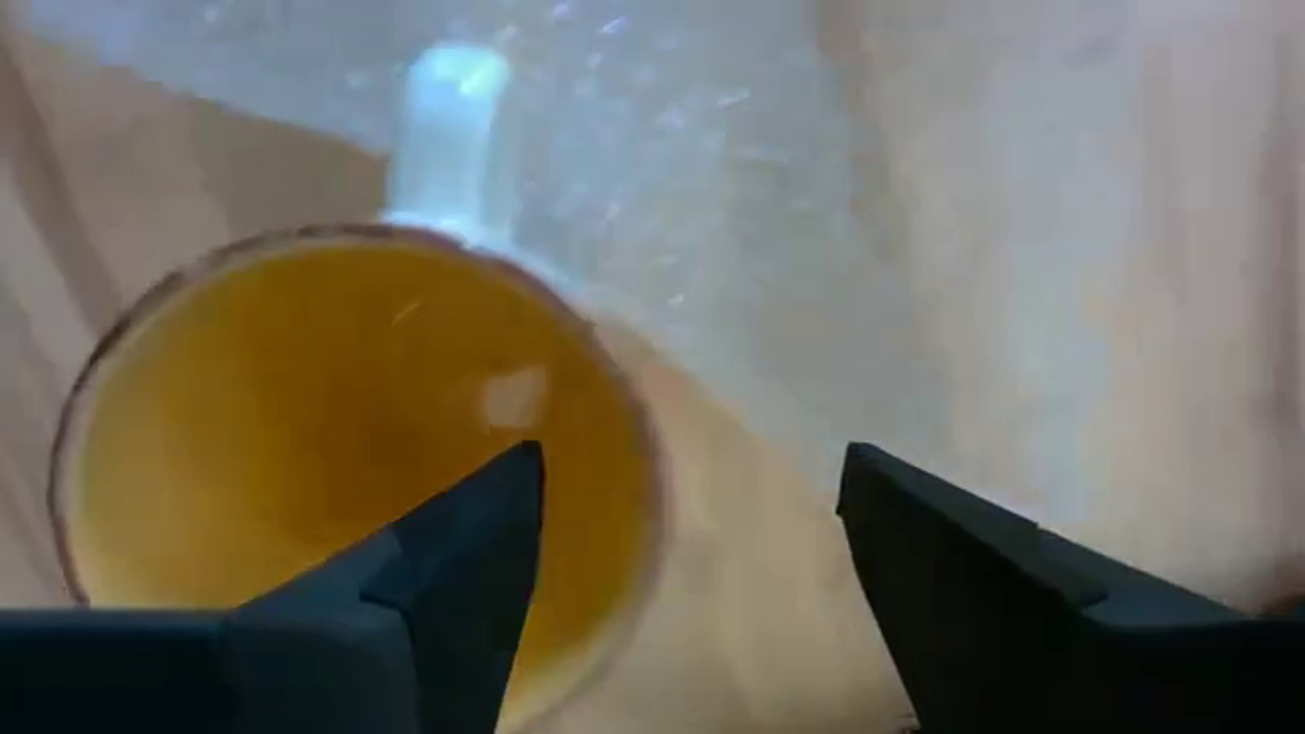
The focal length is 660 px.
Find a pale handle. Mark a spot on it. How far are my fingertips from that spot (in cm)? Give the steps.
Where the fingertips would meet: at (713, 482), depth ≈ 10.9 cm
Pale handle: at (451, 133), depth ≈ 17.1 cm
Ahead = object depth - fingertip depth = 17.1 - 10.9 = 6.2 cm
Right of the fingertips ≈ -6.2 cm
Down from the fingertips ≈ -8.0 cm
Total distance = √(ahead² + right² + down²) = √(6.2² + (-6.2)² + (-8.0)²) = 11.9 cm
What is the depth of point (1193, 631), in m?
0.048
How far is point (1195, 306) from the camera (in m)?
0.218
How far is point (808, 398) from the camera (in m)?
0.204
